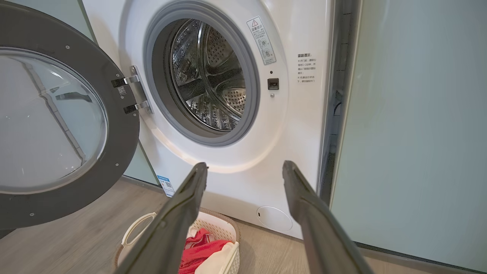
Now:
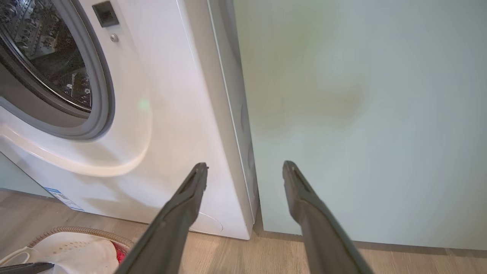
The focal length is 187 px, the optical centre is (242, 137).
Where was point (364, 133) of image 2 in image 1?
[415, 166]
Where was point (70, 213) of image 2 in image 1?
[163, 199]
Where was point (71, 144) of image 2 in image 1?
[201, 147]
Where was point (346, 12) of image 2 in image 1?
[409, 103]
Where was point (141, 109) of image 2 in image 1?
[268, 133]
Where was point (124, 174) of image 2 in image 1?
[234, 172]
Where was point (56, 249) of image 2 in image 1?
hidden
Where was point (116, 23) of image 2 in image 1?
[277, 88]
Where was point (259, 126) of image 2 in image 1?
[346, 153]
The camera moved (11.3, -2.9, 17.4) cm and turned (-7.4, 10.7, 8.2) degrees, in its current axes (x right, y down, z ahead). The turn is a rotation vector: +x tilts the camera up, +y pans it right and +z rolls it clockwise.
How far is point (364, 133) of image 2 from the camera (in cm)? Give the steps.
Same point in image 1: (415, 166)
Lens distortion: too large to triangulate
Depth by eye ≈ 20.1 cm
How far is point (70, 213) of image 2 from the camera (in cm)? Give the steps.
Same point in image 1: (163, 199)
Lens distortion: too large to triangulate
Depth by eye ≈ 60.8 cm
